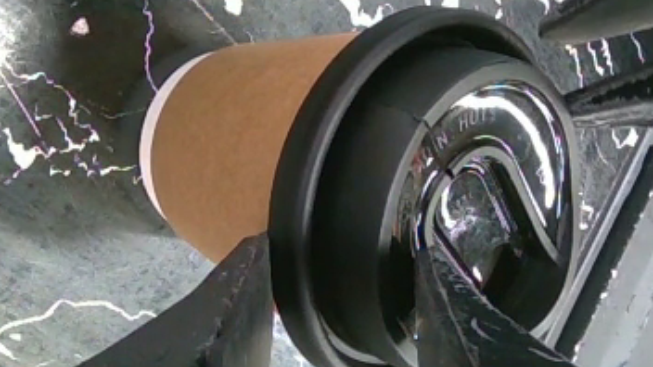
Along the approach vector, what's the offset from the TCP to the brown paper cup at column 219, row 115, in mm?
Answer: 38 millimetres ahead.
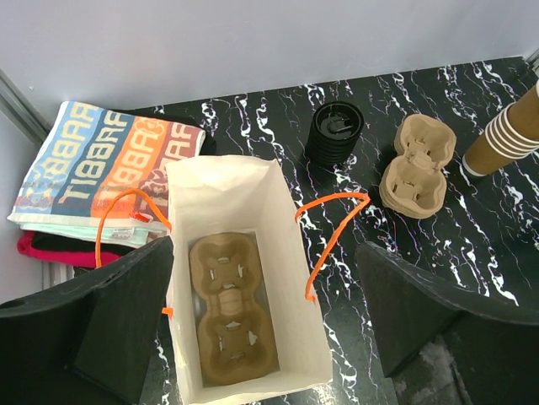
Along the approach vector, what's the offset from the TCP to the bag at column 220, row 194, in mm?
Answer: 175 millimetres ahead.
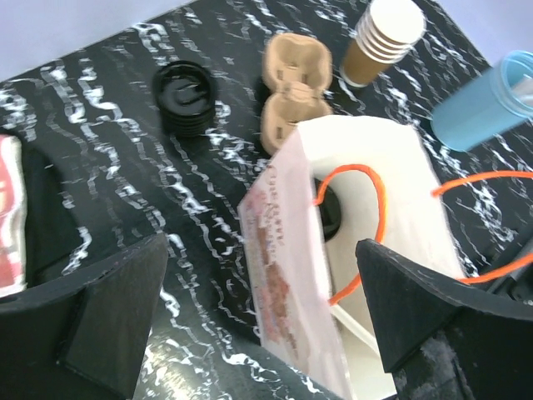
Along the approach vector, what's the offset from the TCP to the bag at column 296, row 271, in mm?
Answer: 54 millimetres ahead.
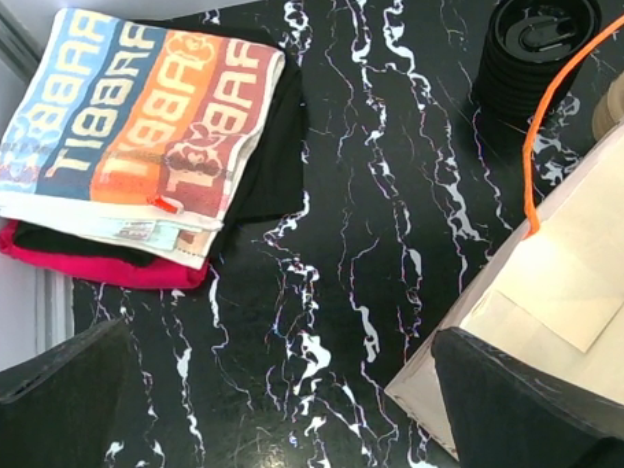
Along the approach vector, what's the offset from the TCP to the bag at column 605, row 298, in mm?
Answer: 201 millimetres ahead.
